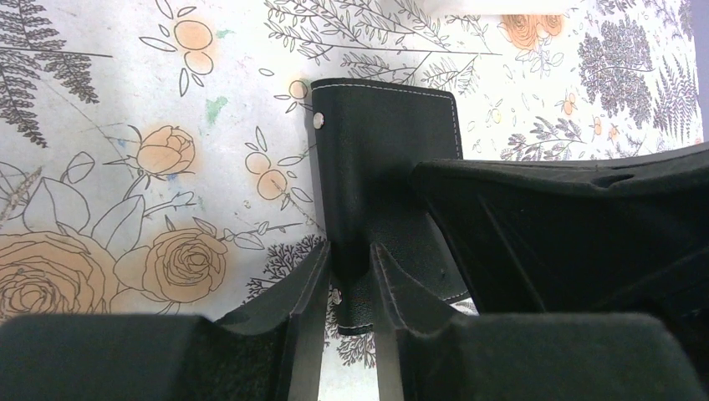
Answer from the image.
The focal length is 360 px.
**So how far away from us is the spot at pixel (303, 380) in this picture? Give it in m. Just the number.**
0.078

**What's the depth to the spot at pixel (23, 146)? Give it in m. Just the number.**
0.103

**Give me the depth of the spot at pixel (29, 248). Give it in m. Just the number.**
0.103

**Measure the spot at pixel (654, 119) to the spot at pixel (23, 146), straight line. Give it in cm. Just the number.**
47.7

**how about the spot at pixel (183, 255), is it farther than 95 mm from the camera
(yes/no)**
Yes

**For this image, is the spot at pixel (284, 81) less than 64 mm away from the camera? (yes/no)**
No

